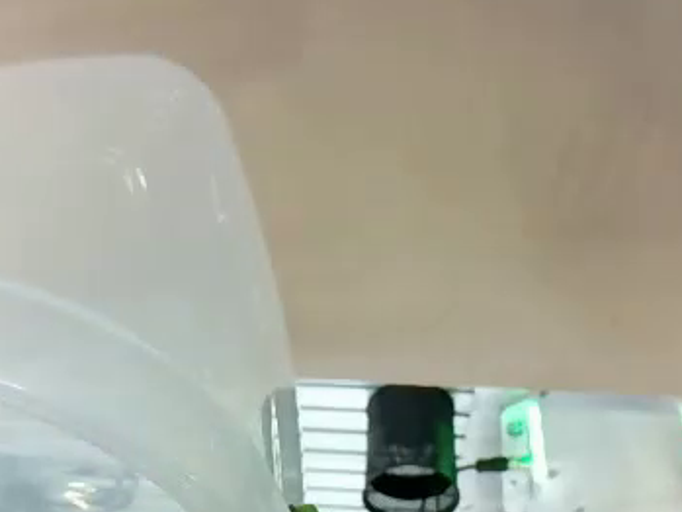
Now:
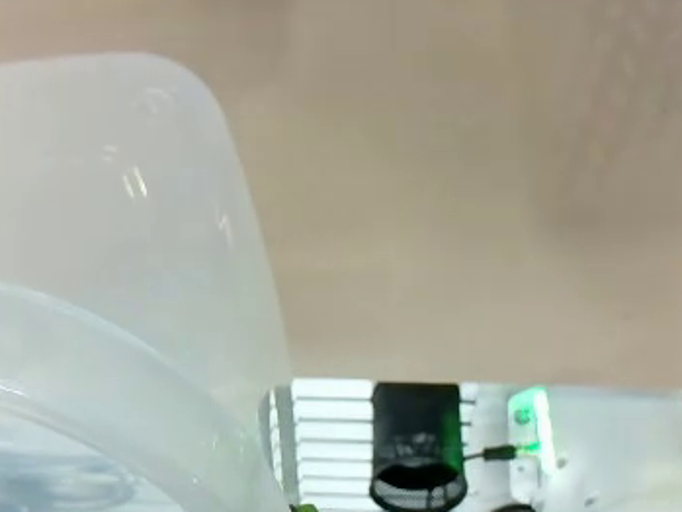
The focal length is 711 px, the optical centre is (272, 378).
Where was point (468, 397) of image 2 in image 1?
[461, 410]
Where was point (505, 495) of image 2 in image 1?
[498, 509]
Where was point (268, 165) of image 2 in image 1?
[269, 167]
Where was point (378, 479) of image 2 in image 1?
[372, 489]
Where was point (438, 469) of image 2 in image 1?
[432, 479]
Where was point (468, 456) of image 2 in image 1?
[460, 467]
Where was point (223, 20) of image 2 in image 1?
[229, 27]
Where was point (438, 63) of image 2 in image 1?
[431, 71]
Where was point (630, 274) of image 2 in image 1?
[617, 280]
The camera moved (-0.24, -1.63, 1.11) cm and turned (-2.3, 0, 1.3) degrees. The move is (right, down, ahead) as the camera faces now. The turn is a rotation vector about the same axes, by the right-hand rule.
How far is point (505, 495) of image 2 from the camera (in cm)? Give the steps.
In image 1: (498, 509)
Lens distortion: too large to triangulate
Estimated depth ≈ 63.2 cm
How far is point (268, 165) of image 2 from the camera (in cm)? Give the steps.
In image 1: (269, 167)
Lens distortion: too large to triangulate
Estimated depth ≈ 30.8 cm
